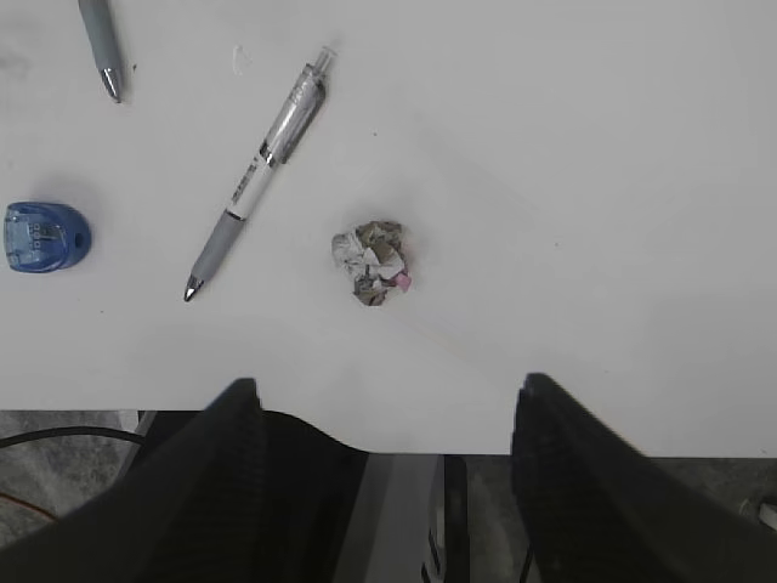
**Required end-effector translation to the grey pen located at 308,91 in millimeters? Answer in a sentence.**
The end effector reaches the grey pen located at 308,91 with its fingertips after moving 33 mm to the left, 31 mm up and 203 mm forward.

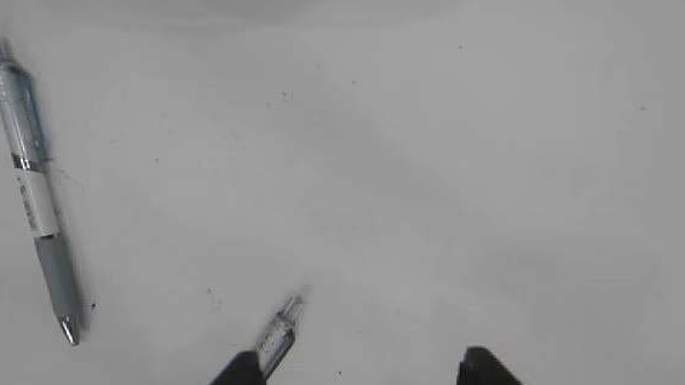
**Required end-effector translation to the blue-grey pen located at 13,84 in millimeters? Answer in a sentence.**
The end effector reaches the blue-grey pen located at 13,84 with its fingertips after moving 156 mm to the left, 25 mm up and 187 mm forward.

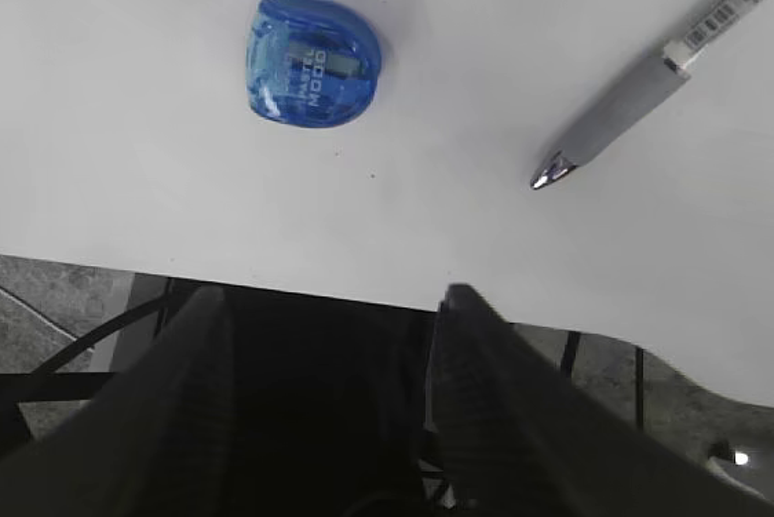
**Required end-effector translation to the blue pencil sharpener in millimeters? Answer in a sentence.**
The end effector reaches the blue pencil sharpener with its fingertips after moving 3 mm to the left, 21 mm up and 94 mm forward.

